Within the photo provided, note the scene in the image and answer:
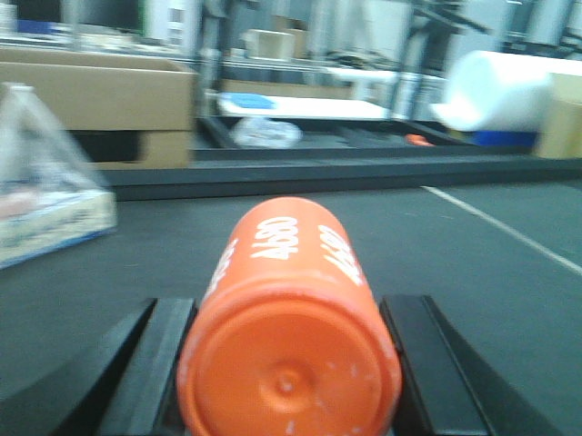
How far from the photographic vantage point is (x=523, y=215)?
47.36 inches

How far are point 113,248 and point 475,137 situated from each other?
151.6 centimetres

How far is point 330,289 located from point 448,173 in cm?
136.3

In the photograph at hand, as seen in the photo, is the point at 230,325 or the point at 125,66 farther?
the point at 125,66

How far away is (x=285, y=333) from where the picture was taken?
9.4 centimetres

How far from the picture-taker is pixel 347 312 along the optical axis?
0.093 m

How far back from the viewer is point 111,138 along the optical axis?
3.233 ft

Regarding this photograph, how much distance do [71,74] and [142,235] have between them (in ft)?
1.152

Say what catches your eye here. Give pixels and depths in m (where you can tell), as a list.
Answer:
- cardboard box [91, 91]: 0.924 m
- orange cylinder [291, 300]: 0.094 m
- white roll [509, 86]: 1.623 m
- plastic bag [45, 200]

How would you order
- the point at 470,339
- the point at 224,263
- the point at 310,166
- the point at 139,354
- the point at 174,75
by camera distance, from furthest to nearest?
the point at 310,166 > the point at 174,75 > the point at 470,339 > the point at 224,263 > the point at 139,354

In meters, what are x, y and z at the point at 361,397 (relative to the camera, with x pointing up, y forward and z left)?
(-0.040, 0.091, -0.016)

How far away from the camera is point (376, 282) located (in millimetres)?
823

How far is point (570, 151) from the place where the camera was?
146.2 cm

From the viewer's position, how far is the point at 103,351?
0.297ft

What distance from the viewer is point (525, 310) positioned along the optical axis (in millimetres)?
799

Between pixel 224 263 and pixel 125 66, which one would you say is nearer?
pixel 224 263

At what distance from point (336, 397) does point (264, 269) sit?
1.21 inches

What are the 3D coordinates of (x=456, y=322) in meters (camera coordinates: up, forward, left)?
(-0.196, 0.714, -0.277)
